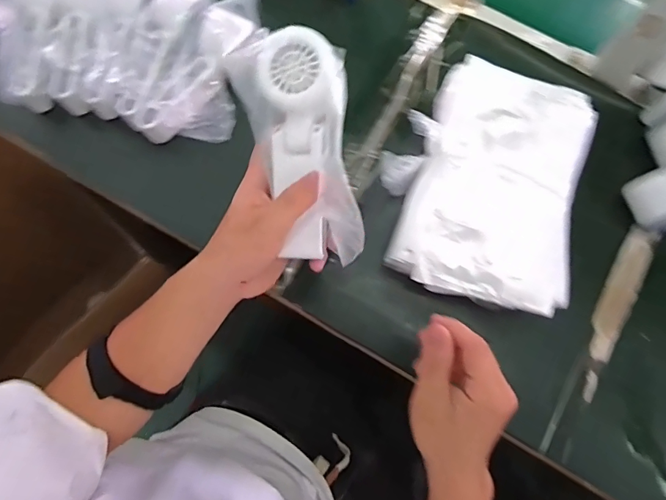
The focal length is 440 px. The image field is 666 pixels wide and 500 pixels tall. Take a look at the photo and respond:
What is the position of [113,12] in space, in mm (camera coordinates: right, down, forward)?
(-247, -267, 497)

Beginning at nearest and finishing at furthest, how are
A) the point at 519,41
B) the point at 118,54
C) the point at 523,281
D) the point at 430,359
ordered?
the point at 430,359 < the point at 523,281 < the point at 118,54 < the point at 519,41

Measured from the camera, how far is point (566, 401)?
1.466 feet

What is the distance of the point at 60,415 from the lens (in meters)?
0.34

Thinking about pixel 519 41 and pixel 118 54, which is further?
pixel 519 41

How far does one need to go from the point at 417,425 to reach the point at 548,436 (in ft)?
0.59

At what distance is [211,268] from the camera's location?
0.34 meters

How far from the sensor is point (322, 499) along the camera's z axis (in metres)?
0.52

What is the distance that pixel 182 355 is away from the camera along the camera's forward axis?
389mm

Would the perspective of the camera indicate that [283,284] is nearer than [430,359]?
No

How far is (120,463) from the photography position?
45.7cm

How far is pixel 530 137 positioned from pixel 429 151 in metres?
0.10

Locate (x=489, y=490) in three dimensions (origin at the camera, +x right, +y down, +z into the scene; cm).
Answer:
(12.4, 19.1, 35.0)

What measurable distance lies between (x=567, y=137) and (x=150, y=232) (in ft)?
1.76

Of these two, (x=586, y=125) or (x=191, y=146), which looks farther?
(x=191, y=146)

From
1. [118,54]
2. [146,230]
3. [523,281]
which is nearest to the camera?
[523,281]

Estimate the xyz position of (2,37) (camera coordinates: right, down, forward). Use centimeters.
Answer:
(-34.3, -22.1, 45.8)

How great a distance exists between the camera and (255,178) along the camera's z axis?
34.8 cm

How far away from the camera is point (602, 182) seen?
1.706 feet

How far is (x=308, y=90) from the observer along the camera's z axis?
0.31m

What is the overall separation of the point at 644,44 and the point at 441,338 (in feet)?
1.25

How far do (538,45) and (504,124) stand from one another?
7.01 inches

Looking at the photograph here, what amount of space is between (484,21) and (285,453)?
59.5cm
